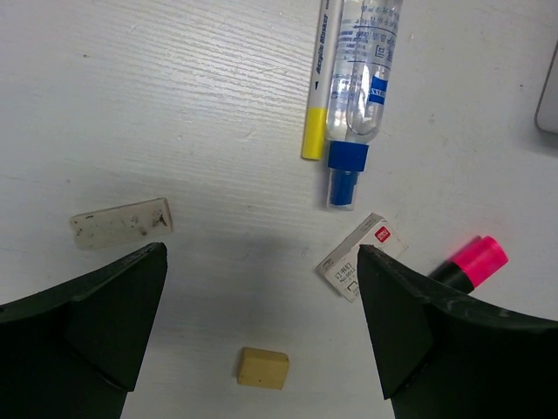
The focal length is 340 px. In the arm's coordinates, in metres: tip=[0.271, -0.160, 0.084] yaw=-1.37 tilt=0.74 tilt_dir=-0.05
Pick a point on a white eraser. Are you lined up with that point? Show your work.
White eraser: pixel (343, 261)
Where the gripper would land if lowered straight down: (239, 219)
Offset right in the image ~ 0.065 m
Offset up in the image ~ -0.027 m
Image right, in the arm's axes = (cos(yaw), sin(yaw)) = (cos(-1.37), sin(-1.37)) = (0.199, -0.980)
Image up, in the arm's axes = (-sin(yaw), cos(yaw)) = (0.980, 0.199)
Move = offset right * image right + offset up * image up = 0.065 * (0.199, -0.980) + (-0.027) * (0.980, 0.199) = (-0.014, -0.069) m
Goal = tip + move = (0.271, -0.160) + (-0.014, -0.069) = (0.257, -0.229) m
Length of the move = sqrt((-0.014)**2 + (-0.069)**2) = 0.070 m
Lined up (within 0.02 m)? 0.070 >= 0.02, so no
